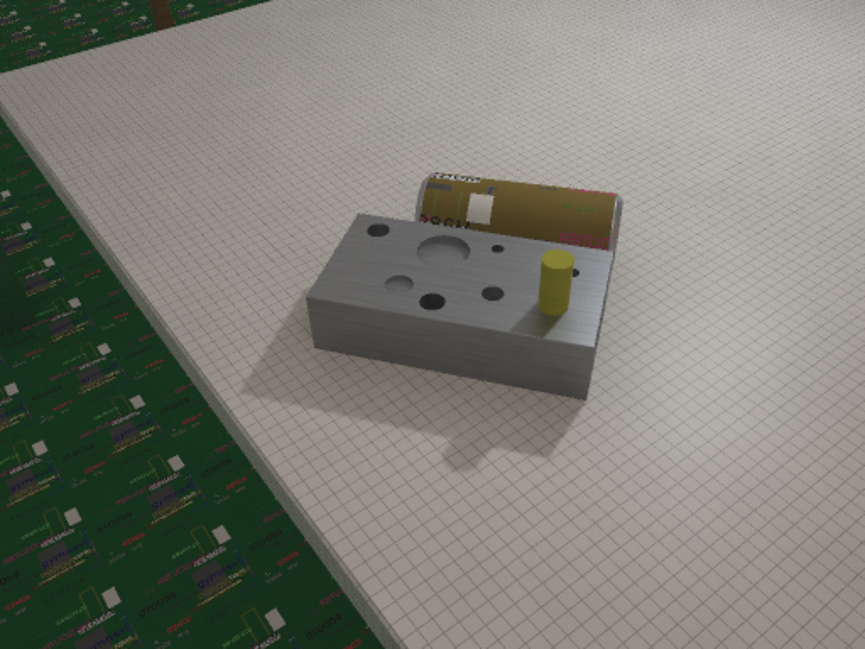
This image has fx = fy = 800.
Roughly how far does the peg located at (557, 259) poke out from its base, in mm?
roughly 33 mm

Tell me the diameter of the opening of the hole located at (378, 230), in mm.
roughly 15 mm

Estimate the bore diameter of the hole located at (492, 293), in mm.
roughly 13 mm

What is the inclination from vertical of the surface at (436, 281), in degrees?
roughly 90 deg

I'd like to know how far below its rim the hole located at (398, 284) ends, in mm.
roughly 3 mm

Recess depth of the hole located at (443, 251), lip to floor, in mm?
roughly 4 mm

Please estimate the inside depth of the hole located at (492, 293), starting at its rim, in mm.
roughly 8 mm

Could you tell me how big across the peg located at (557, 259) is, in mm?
roughly 18 mm

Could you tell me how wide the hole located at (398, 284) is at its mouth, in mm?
roughly 17 mm

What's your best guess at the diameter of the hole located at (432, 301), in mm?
roughly 15 mm

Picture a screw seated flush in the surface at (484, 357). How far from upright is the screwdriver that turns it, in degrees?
roughly 90 deg

